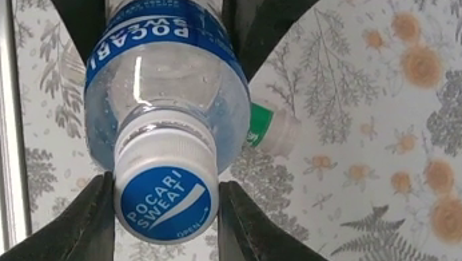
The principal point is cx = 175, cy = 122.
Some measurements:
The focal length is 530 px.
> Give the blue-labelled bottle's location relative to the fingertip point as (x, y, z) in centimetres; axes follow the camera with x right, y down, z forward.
-0.1, -2.9, 1.7
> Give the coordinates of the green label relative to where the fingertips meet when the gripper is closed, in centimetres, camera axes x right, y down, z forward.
7.3, -2.3, 28.1
